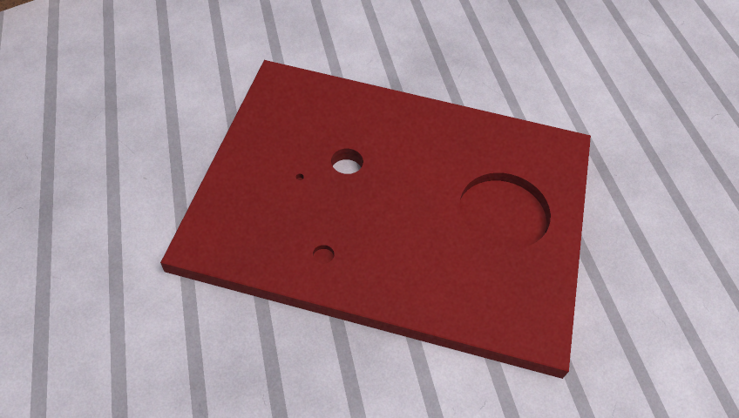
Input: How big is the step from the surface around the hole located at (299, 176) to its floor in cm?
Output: 0.3 cm
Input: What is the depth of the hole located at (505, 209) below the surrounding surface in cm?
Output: 0.7 cm
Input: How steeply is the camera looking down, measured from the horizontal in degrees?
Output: 56°
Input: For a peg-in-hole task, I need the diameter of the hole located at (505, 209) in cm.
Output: 4.5 cm
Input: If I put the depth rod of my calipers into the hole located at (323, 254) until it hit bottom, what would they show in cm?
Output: 0.4 cm
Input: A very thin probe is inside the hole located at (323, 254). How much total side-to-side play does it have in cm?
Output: 1.0 cm
